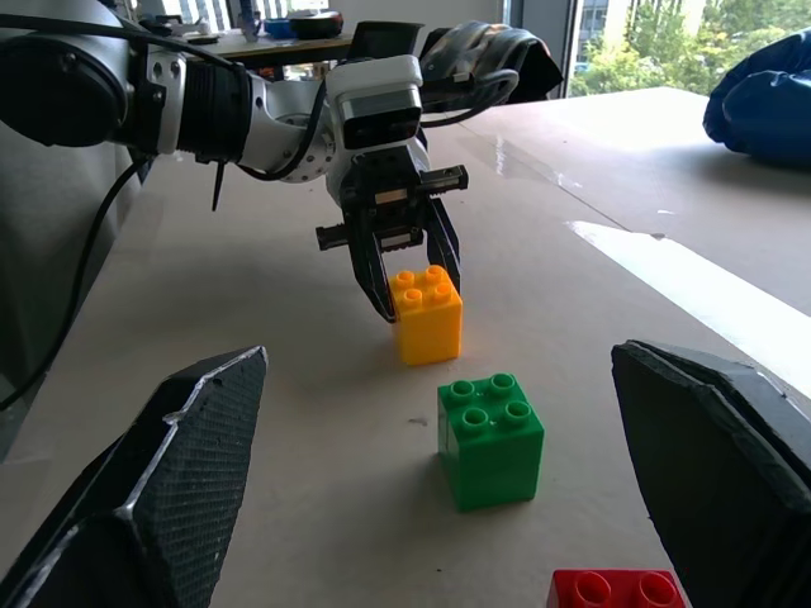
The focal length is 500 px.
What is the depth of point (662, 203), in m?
0.420
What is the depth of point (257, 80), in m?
0.325
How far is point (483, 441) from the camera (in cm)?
17.3
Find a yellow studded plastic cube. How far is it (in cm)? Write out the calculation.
Pixel: (426, 297)
Edge pixels: (425, 272), (430, 363)
Size in the image = sqrt((430 - 425)^2 + (363 - 272)^2) = 91 px
Physical size ≈ 4.8 cm
Depth = focal length * physical size / size in the image = 500 * 4.8 / 91 = 26.4 cm
